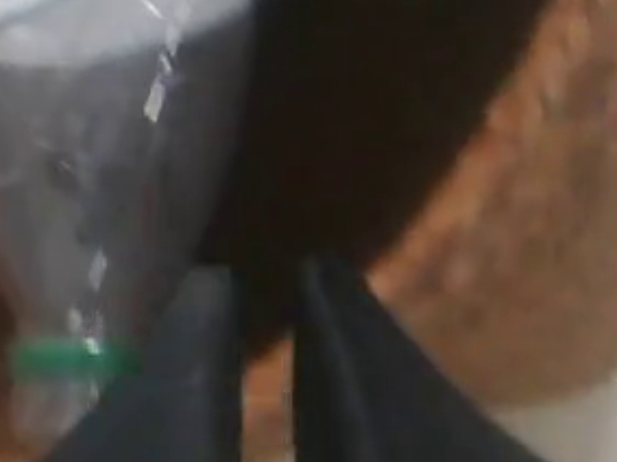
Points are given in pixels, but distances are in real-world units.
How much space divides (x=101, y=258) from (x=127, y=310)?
1.2 centimetres

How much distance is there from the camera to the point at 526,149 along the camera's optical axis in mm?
179

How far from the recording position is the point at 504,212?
0.18 meters

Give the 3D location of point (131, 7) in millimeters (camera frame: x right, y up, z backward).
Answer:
(-35, 44, -209)

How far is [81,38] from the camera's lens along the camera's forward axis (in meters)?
0.21

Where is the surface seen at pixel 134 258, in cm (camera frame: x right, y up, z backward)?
(-3.5, -0.6, -21.6)

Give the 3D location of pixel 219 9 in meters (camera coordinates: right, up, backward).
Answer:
(-0.018, 0.044, -0.211)

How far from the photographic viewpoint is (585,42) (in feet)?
0.59

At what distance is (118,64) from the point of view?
0.21m

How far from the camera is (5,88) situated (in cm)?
21.8

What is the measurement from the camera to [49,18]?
0.702 feet

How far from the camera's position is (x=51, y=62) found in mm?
213

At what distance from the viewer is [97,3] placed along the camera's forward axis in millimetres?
211
